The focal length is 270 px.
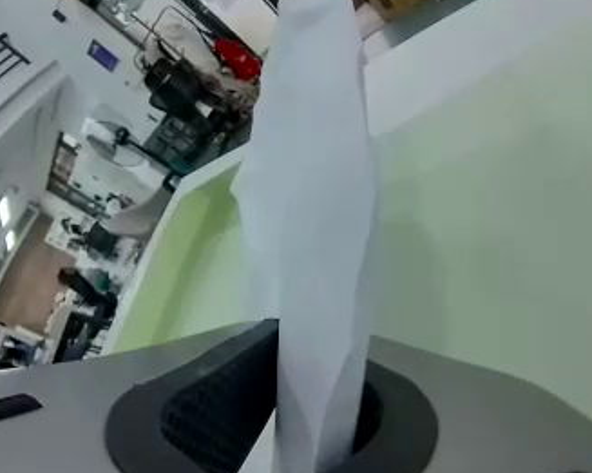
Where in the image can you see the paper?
[312,162]

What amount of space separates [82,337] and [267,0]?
3985 mm

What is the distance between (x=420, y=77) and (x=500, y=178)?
13.4 centimetres

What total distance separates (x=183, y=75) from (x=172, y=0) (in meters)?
1.40

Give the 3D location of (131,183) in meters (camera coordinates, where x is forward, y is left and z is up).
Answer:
(4.126, 2.798, 0.817)

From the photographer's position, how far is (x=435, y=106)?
0.640 ft

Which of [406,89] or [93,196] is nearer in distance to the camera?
[406,89]

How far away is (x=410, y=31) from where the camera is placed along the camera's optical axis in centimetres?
156.9

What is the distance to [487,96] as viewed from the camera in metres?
0.16

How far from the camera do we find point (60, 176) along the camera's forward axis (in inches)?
198.66

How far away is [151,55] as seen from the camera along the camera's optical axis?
2.48 m

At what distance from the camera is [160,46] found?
237.0 cm

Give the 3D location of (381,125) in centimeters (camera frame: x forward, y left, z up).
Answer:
(22.9, -7.8, 9.8)

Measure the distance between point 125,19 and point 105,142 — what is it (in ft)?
5.87

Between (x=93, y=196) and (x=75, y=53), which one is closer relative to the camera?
(x=75, y=53)

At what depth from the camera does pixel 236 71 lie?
2.67 m

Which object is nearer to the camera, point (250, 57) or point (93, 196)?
point (250, 57)

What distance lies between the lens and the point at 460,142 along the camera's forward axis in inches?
6.70
